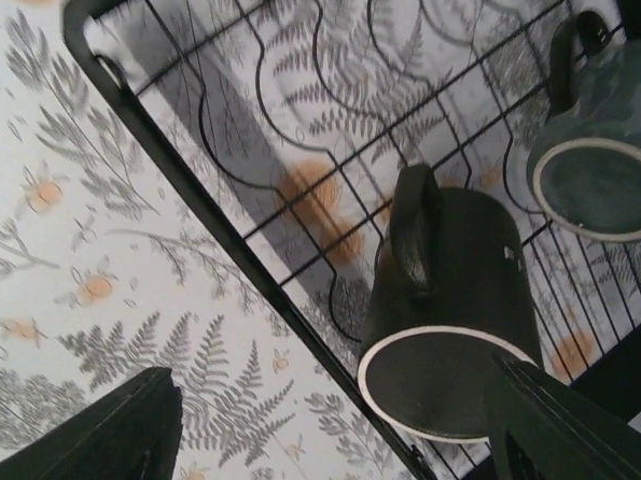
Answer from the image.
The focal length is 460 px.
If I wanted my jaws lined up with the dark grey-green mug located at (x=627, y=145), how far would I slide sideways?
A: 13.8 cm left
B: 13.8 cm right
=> B
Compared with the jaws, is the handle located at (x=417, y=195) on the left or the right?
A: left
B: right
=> B
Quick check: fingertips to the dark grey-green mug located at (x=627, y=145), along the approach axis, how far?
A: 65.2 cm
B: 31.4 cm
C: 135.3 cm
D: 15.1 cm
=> D
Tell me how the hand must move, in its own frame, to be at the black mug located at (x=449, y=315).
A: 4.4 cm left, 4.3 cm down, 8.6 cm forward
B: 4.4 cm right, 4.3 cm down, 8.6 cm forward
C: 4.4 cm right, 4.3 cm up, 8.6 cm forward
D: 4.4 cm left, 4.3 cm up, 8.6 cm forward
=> B
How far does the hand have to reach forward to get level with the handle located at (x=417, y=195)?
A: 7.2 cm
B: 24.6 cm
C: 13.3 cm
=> C
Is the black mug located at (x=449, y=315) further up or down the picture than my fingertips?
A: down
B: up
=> B
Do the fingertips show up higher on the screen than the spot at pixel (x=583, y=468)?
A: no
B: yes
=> B
